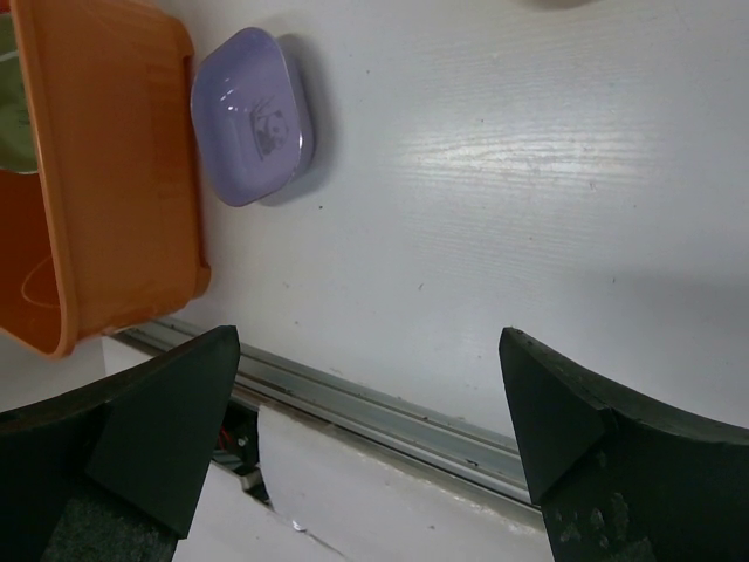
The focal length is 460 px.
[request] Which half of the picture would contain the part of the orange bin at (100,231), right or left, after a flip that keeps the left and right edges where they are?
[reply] left
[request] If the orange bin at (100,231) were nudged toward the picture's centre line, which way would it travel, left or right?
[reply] right
